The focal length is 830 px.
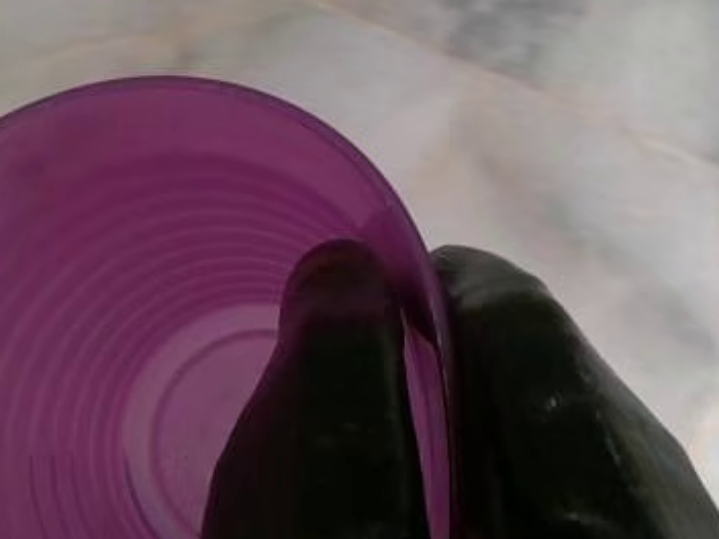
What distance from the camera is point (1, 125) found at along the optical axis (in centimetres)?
10.8

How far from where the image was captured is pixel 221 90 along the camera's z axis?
10.6 cm

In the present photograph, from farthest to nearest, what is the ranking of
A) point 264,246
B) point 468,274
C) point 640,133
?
point 640,133 > point 264,246 > point 468,274

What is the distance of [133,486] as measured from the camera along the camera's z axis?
144 mm

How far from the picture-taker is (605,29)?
62.6 cm

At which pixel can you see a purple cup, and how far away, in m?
(92, 411), 0.142 m

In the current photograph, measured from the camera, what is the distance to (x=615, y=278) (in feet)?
2.047

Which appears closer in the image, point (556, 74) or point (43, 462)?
point (43, 462)

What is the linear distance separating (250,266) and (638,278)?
1.753 ft

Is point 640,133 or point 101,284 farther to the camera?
point 640,133

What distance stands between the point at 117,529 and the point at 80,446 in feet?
0.050

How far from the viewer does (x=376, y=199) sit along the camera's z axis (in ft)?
0.308

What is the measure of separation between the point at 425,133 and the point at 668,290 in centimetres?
21.6

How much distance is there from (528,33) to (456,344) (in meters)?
0.598

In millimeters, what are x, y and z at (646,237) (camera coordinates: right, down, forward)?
(213, -25, 622)

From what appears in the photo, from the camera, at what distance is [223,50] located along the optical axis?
678 mm

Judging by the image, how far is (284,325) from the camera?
0.259ft

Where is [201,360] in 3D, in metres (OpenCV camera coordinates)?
(-0.029, 0.016, 0.151)
